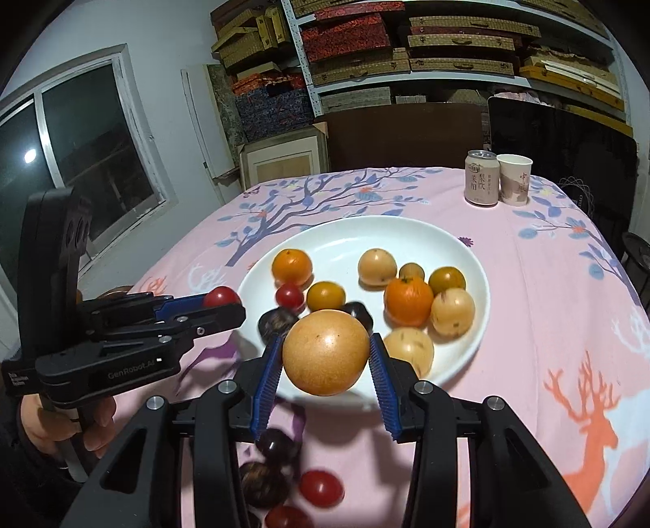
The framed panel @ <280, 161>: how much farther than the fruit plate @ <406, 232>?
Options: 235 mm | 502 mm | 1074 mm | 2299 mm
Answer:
1074 mm
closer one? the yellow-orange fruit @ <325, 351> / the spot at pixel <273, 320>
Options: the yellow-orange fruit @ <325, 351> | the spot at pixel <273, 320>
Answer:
the yellow-orange fruit @ <325, 351>
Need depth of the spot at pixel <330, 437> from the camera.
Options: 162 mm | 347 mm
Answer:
162 mm
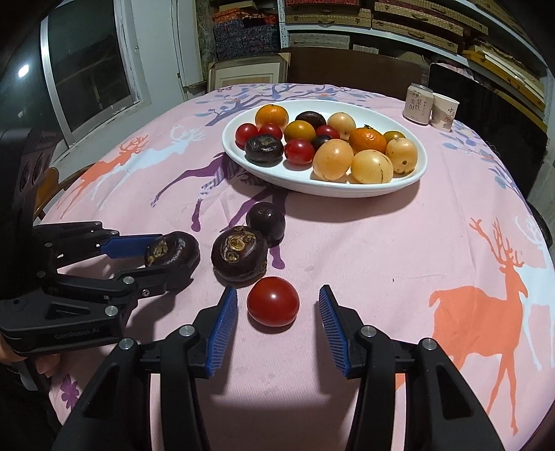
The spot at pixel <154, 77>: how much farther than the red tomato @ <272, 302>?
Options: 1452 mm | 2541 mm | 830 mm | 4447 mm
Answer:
830 mm
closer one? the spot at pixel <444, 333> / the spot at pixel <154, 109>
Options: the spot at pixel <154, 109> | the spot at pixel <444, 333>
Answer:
the spot at pixel <444, 333>
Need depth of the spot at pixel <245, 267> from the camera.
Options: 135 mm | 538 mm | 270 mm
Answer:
135 mm
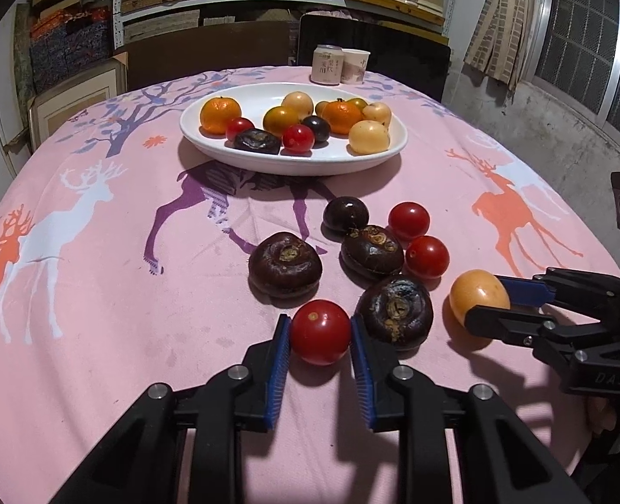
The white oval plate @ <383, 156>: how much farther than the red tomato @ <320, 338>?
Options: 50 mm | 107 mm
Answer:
107 mm
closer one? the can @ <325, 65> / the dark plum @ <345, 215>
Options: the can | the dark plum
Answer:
the dark plum
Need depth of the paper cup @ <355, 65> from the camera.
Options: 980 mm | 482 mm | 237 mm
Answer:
482 mm
